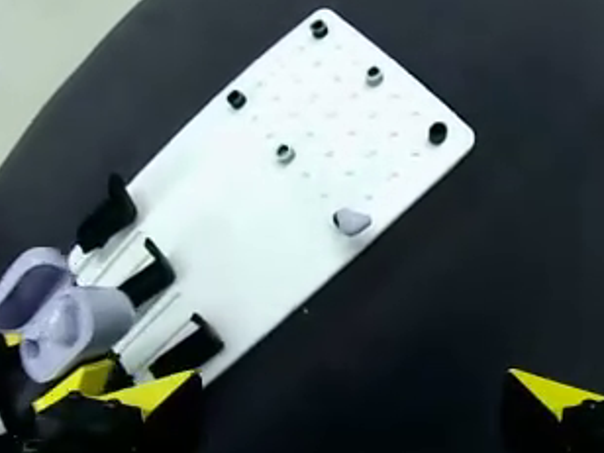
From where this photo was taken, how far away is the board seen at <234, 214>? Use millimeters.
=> Roughly 279mm.
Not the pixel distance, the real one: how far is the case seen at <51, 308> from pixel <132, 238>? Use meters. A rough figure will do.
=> About 0.17m apart.
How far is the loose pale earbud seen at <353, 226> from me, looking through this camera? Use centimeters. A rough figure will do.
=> I'd say 23cm.
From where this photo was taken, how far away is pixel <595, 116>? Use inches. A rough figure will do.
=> Somewhere near 9in.
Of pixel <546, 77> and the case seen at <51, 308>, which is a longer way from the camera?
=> Pixel <546, 77>, I'd say.
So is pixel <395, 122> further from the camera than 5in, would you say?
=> yes
